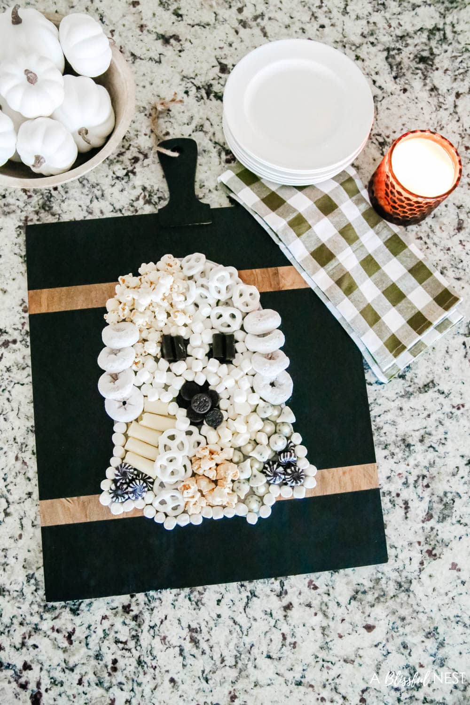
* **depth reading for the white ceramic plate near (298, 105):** 36.1 in
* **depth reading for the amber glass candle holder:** 34.9 in
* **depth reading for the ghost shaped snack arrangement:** 35.2 in
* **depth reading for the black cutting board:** 36.2 in
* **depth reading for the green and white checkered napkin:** 37.0 in
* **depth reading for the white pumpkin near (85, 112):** 32.6 in
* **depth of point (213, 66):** 38.4 in
